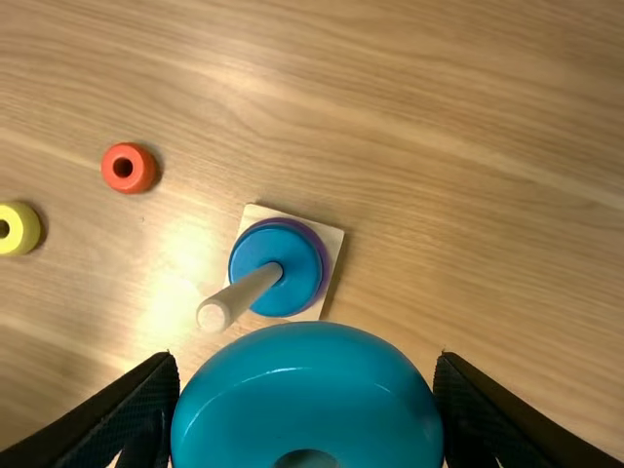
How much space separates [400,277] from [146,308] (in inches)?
8.87

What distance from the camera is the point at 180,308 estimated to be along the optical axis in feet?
1.102

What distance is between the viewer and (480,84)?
0.307 meters

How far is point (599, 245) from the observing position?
30.8 cm

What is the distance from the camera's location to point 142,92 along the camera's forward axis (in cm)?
32.7

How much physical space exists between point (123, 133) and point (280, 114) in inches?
5.50

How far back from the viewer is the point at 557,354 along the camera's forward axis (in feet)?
1.034

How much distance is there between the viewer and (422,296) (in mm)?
321

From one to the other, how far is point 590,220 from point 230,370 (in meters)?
0.341

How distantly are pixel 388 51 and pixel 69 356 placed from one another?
391 mm

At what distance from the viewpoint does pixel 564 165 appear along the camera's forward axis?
0.306 meters

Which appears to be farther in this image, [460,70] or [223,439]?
[460,70]

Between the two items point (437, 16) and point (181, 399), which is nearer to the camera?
point (181, 399)

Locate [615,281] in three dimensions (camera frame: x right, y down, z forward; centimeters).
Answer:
(25.6, 3.8, 30.9)

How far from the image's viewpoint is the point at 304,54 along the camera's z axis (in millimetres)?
316

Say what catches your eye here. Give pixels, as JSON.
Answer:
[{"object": "light blue ring", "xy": [306, 400]}]

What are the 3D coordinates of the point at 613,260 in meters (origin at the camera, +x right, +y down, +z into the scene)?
(0.253, 0.021, 0.308)
